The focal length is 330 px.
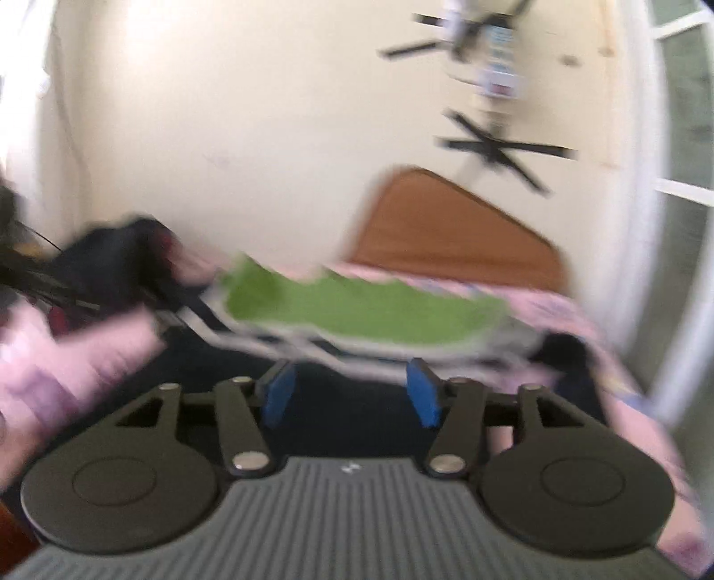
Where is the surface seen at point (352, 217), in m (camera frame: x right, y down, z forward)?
(0.001, -0.111, 0.508)

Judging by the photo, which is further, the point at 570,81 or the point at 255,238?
the point at 255,238

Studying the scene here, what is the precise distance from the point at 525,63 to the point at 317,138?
34.0 cm

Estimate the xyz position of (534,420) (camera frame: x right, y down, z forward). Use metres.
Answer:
(0.044, 0.032, 0.066)

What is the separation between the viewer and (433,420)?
83 mm

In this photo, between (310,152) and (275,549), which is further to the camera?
(310,152)

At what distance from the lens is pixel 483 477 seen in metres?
0.051

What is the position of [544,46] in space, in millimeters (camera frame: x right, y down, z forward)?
(278, -351, 323)

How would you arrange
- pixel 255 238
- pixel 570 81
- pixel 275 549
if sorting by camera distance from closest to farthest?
1. pixel 275 549
2. pixel 570 81
3. pixel 255 238

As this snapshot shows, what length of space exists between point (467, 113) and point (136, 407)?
19.04 inches

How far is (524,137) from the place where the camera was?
39.0 cm

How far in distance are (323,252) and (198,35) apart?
491 mm

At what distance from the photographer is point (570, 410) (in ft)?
0.224

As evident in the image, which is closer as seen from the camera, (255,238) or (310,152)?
(310,152)

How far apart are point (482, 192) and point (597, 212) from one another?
190 millimetres

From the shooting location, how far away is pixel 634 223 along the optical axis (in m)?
0.341

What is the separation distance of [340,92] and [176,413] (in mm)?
490

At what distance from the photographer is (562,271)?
0.424m

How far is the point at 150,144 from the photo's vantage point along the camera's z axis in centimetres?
55.2

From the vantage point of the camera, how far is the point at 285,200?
52.6cm

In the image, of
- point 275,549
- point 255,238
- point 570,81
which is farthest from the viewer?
point 255,238

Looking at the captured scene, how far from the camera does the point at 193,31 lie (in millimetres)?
434

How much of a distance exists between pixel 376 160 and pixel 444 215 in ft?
0.421
